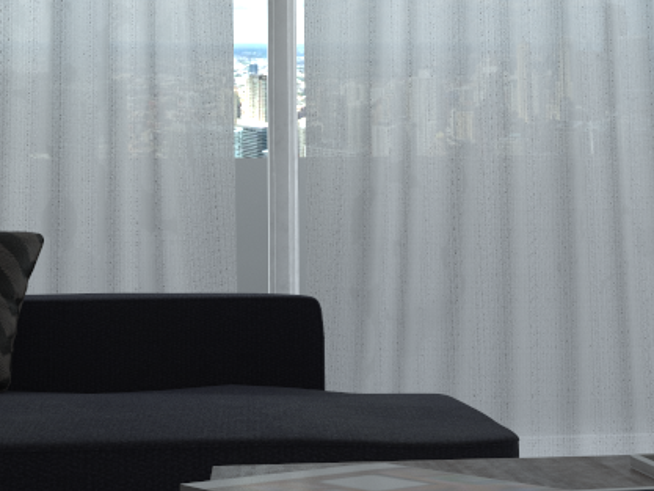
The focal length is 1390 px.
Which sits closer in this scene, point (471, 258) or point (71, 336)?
point (71, 336)

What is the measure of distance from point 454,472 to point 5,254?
1696mm

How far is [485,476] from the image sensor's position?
131cm

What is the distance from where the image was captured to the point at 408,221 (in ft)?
11.6

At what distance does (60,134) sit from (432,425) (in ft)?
5.29

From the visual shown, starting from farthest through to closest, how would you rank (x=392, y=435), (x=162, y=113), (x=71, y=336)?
(x=162, y=113)
(x=71, y=336)
(x=392, y=435)

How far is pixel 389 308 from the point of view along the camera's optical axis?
3550 millimetres

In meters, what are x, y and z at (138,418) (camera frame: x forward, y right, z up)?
(2.21, -0.29, -0.27)

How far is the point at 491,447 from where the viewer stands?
2.10m

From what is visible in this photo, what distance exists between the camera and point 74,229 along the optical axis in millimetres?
3548

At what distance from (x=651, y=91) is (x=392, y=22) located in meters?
0.70

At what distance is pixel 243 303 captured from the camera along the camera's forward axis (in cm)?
292

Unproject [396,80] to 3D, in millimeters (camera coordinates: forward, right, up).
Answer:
(3579, 180, 429)

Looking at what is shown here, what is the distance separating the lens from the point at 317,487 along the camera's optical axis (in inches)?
45.7

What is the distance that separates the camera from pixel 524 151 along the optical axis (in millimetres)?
3605

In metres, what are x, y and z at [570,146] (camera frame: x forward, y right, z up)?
(3.54, 0.63, 0.25)

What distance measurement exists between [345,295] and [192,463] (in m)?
1.50

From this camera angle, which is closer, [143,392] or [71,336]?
[143,392]

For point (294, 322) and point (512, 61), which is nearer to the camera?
point (294, 322)

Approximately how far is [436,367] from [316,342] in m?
0.69

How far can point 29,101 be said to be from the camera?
11.8 ft

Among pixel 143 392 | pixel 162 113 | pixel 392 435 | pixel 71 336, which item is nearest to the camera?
pixel 392 435

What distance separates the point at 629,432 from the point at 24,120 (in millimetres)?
1736
